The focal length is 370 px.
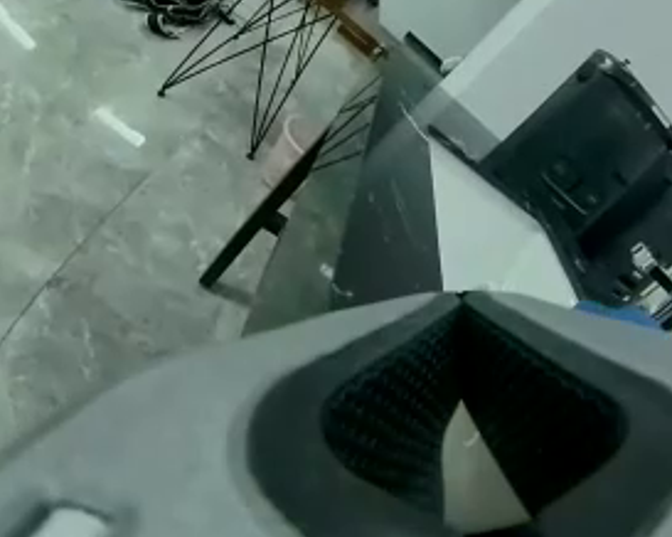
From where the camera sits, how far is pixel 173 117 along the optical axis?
1.433 meters

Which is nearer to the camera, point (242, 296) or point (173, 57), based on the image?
point (242, 296)

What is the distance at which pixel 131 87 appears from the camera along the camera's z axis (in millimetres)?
1364

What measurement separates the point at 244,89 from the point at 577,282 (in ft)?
5.831

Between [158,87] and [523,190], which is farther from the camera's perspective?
[158,87]

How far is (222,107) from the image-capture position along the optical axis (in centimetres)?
163.3

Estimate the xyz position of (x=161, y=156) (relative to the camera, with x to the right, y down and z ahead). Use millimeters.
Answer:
(-639, -353, 1325)

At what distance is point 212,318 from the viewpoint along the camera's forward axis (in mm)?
1169

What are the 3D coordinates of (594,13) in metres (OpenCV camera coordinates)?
(0.788, -0.759, 0.771)

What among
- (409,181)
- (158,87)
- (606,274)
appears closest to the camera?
(409,181)

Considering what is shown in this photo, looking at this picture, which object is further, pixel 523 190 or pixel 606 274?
pixel 606 274

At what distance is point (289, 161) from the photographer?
4.744 feet

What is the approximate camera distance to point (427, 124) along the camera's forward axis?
0.490 meters

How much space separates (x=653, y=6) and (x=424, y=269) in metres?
1.315

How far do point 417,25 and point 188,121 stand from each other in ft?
11.413

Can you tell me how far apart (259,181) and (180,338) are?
2.336 feet

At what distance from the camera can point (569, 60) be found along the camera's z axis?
0.895 m

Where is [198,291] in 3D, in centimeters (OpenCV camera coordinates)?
(-40.4, 8.1, 118.6)

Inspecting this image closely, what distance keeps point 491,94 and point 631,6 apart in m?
0.593

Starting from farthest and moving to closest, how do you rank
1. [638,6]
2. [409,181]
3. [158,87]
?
[158,87]
[638,6]
[409,181]

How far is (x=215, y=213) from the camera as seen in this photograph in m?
1.354

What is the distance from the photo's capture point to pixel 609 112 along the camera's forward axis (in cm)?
110.6

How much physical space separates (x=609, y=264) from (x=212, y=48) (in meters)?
2.469
